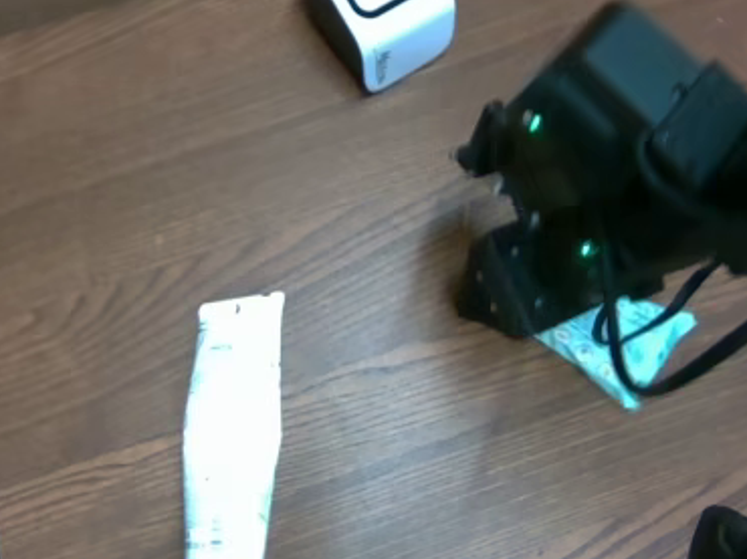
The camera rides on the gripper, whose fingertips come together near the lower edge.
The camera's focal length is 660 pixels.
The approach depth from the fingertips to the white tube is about 30 centimetres.
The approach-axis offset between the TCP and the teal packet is 35 centimetres.
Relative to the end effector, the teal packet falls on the right.
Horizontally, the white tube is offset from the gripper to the left.
